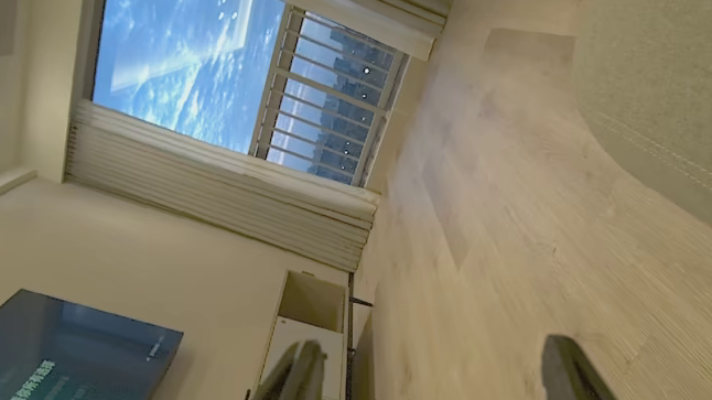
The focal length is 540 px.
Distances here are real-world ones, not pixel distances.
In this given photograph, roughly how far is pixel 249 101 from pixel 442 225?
2.36 meters

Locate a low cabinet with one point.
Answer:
(299, 335)

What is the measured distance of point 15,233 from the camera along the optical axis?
321.1 cm

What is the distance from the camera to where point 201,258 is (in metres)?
3.53

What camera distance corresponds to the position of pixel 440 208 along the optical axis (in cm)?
215.9

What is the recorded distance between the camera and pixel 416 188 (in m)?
2.74

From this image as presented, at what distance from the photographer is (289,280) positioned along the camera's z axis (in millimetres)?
2838

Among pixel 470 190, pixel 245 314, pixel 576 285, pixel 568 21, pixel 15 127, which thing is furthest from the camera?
pixel 15 127

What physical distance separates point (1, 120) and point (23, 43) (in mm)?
485

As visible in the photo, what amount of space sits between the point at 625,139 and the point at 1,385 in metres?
2.27

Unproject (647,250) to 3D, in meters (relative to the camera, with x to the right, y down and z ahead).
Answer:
(0.450, 0.077, 0.797)

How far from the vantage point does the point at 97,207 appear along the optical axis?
3.77 meters

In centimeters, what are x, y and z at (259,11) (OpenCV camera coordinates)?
(-61.5, -122.1, 387.9)

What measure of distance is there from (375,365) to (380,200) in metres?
1.56

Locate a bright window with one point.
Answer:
[185, 46]

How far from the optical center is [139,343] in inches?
95.99

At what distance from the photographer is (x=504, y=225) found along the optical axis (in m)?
1.41

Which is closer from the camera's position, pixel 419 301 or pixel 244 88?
pixel 419 301
